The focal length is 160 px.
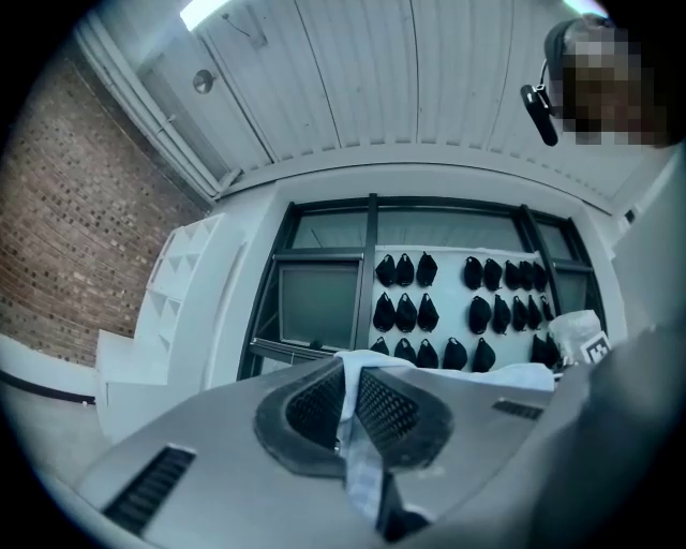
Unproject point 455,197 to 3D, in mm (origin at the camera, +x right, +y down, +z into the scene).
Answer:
(1069, -758, 1349)

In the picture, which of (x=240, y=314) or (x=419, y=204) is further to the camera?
(x=419, y=204)

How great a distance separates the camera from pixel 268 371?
4.007ft

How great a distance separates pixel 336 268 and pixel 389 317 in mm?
619

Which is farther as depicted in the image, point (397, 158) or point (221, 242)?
point (397, 158)

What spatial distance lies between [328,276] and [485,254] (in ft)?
4.527

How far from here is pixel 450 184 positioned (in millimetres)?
1239

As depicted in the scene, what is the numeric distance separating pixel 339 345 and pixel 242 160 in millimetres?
2280

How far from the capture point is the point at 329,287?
54.37 inches

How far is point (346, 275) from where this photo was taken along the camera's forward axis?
136.9 centimetres

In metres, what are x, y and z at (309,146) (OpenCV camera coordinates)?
(-0.394, -1.287, 1.352)

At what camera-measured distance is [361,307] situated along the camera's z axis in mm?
1068

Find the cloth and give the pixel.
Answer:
(354,429)

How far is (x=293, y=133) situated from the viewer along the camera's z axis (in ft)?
4.010

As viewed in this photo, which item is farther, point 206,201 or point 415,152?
point 206,201

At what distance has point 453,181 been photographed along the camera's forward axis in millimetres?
1197

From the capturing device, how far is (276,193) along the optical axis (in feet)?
4.770

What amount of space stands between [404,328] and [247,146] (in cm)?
234.1
